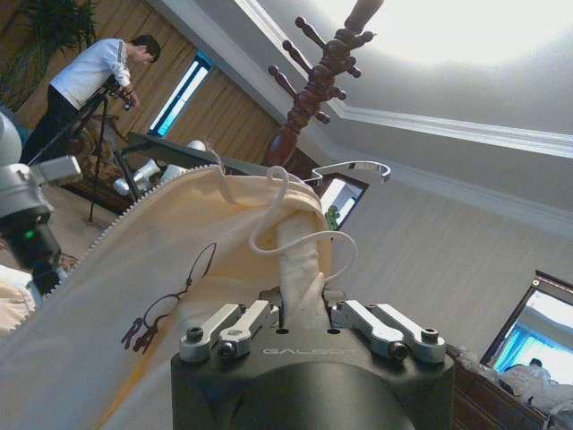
* **lens-to-point (x=40, y=65) distance:** 3.82 m
* **Euclidean distance point (x=462, y=276) to point (x=440, y=53):** 2.17 m
* **point (x=462, y=276) depth value:** 3.51 m
